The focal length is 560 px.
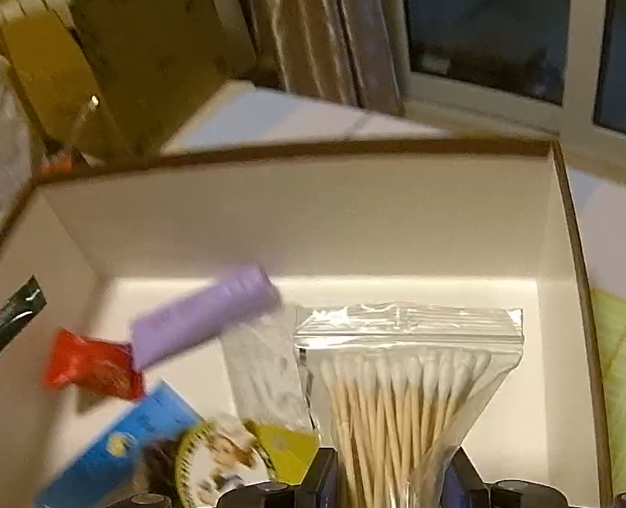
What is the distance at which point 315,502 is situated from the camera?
9.6 centimetres

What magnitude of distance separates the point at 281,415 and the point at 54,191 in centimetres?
19.4

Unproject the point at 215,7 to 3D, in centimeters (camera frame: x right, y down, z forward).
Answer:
(-26.2, -64.6, 137.2)

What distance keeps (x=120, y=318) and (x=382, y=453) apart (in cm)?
28.7

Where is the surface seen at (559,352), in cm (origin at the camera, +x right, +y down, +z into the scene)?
(12.1, 4.7, 25.7)

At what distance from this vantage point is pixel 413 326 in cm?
15.2

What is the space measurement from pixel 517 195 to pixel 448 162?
0.044 m

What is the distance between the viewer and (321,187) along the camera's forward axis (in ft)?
1.041

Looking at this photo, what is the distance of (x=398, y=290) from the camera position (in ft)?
1.132

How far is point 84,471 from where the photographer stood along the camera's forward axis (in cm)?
29.1

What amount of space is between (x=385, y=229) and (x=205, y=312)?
12.1 centimetres

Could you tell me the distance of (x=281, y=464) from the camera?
26.0 centimetres

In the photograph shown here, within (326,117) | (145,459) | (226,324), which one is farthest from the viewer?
(326,117)

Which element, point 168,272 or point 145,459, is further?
point 168,272

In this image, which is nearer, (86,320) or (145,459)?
(145,459)

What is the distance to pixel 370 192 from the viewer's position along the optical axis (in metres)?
0.316

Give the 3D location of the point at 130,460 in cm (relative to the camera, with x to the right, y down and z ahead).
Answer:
(-10.3, 11.1, 28.7)

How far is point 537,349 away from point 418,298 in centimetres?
7.8

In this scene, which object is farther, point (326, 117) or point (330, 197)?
point (326, 117)

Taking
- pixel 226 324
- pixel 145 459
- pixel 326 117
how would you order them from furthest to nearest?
pixel 326 117 > pixel 226 324 > pixel 145 459

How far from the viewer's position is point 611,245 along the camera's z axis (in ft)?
1.086

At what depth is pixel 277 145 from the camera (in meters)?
0.300
